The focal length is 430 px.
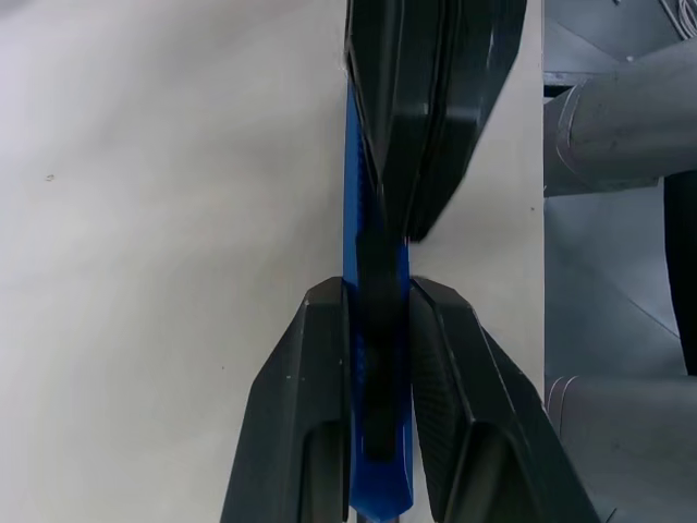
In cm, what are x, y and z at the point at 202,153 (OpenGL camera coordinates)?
(-4.9, 3.9, -14.8)

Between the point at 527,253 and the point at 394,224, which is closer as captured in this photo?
the point at 394,224

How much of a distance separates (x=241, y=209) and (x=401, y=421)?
0.085 meters

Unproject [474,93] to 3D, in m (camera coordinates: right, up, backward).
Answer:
(0.020, 0.026, -0.064)

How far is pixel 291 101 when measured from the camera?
0.151 meters

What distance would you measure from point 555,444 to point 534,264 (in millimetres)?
82

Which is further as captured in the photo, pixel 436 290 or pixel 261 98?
pixel 261 98

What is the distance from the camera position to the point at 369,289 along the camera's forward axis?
0.088 meters

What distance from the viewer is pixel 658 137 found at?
1.034ft

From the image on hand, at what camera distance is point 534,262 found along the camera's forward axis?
13.1 centimetres

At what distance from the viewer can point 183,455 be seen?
0.397 ft

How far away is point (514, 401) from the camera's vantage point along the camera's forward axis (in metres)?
0.062

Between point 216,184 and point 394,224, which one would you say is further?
point 216,184

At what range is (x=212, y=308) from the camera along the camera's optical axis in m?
0.132

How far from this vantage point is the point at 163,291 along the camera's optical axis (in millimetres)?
134

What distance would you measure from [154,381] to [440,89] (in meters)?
0.113

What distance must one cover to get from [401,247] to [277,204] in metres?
0.061

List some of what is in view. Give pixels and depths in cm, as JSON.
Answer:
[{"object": "blue cutter", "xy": [362, 196], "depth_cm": 9.5}]
